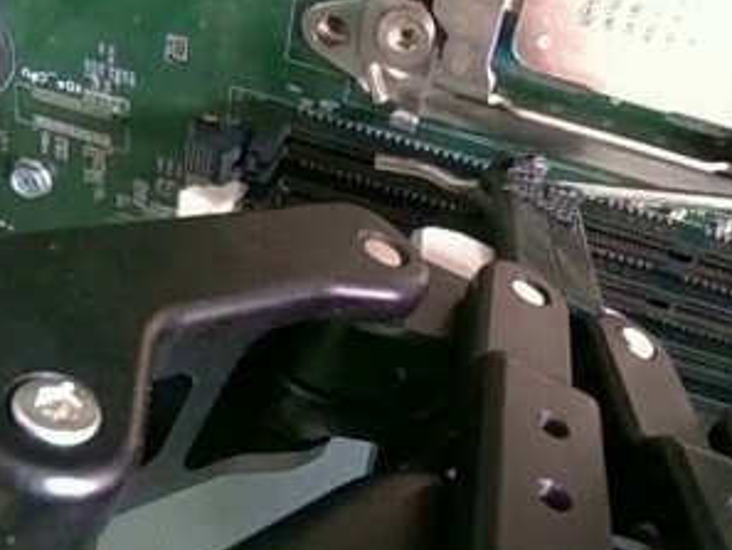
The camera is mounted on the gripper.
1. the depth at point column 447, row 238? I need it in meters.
Approximately 0.130 meters
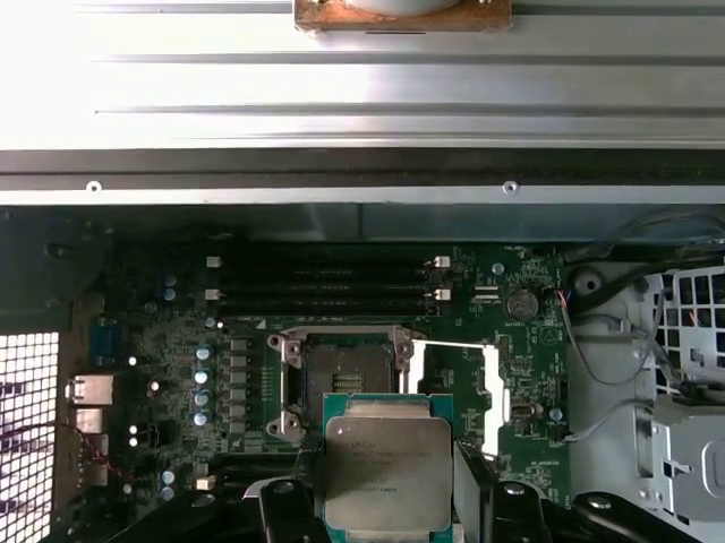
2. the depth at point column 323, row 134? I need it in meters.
Approximately 0.321 meters
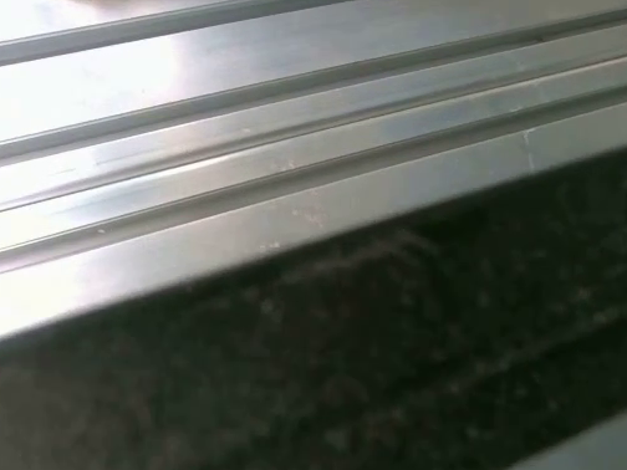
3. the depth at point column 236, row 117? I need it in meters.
Approximately 0.207 meters
